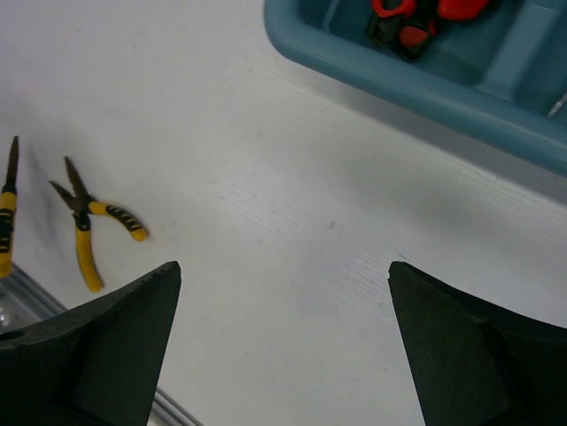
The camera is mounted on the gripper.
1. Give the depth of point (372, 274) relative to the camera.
28.3 cm.
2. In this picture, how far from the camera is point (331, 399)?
31.0 cm.
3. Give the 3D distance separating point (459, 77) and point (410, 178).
7.6 cm.
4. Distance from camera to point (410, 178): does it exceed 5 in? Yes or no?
Yes.
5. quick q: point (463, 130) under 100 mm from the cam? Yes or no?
No.
